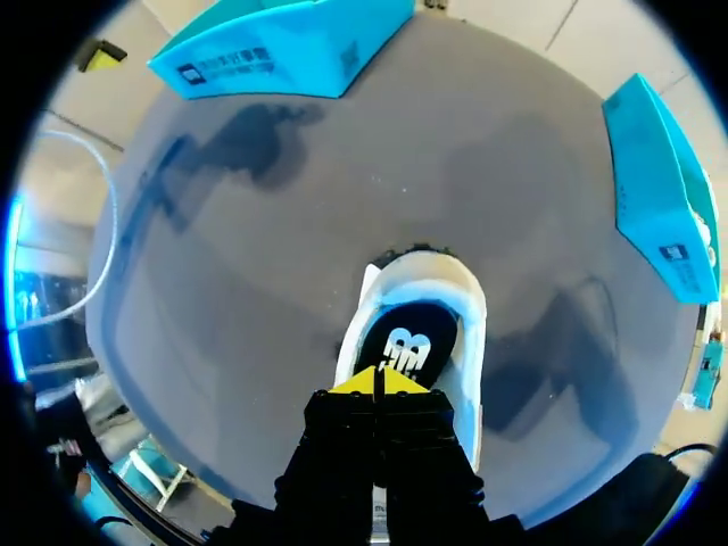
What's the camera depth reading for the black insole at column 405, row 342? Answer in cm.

13.9

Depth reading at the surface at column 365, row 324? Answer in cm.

13.2

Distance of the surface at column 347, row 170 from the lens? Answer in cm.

22.3

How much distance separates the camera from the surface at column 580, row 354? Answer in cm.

20.6

